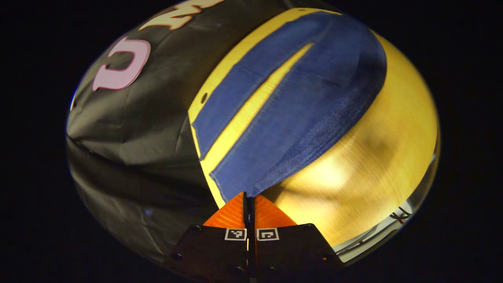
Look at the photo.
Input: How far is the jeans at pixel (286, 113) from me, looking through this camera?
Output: Approx. 18.2 centimeters.
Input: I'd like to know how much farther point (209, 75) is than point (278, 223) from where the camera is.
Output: Approx. 38.2 centimeters.
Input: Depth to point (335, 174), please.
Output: Approx. 12.3 centimeters.
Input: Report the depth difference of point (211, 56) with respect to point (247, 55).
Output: Approx. 8.6 centimeters.
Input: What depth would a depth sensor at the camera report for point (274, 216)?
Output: Approx. 8.3 centimeters.
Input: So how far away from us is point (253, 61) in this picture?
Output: Approx. 26.7 centimeters.
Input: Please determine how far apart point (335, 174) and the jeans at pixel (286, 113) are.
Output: Approx. 12.1 centimeters.
